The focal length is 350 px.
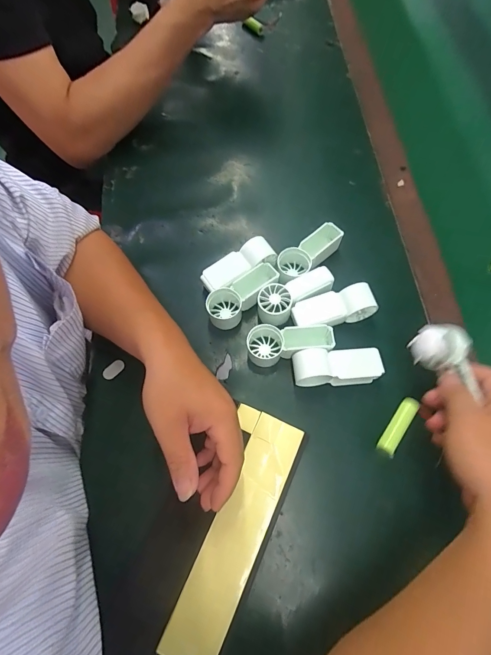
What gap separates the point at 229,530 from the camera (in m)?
0.326

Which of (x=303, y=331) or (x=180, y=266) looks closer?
(x=303, y=331)

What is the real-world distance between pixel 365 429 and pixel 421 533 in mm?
108

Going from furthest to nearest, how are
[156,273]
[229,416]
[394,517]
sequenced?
1. [156,273]
2. [394,517]
3. [229,416]

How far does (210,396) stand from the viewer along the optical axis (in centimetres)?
28.9

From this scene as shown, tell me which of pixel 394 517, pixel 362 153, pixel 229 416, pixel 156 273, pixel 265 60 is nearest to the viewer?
pixel 229 416

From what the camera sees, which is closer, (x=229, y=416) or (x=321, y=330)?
(x=229, y=416)

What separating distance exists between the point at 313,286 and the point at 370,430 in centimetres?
17.1

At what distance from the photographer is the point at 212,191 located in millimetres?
526

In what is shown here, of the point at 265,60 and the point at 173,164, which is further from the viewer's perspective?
the point at 265,60

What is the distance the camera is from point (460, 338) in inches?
12.36

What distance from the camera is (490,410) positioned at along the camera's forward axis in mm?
260

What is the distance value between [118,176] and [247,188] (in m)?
0.192

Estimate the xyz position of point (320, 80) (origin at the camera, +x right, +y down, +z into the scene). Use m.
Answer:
(0.128, -0.420, 0.607)

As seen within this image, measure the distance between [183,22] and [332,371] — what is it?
0.493 m

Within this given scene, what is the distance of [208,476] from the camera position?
32.5cm

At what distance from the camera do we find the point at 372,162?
50.7cm

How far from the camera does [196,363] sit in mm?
314

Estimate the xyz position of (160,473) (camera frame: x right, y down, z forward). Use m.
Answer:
(-0.086, 0.148, 0.350)

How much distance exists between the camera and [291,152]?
1.835 feet

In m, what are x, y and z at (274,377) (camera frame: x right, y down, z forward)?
(0.033, 0.058, 0.398)

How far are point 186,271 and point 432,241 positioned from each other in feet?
1.046

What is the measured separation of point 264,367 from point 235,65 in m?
0.571
